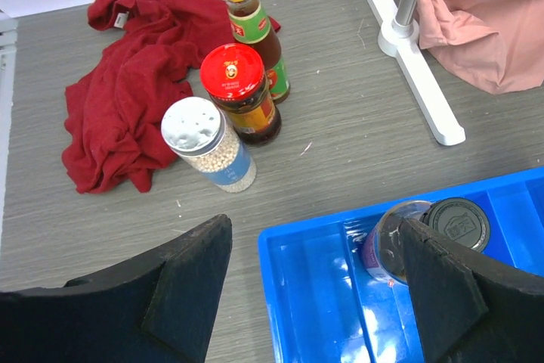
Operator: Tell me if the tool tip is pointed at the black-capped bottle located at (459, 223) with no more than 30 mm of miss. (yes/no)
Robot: no
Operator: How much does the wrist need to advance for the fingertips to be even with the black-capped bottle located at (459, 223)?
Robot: 6 mm
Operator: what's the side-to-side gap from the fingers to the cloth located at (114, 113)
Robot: 261 mm to the left
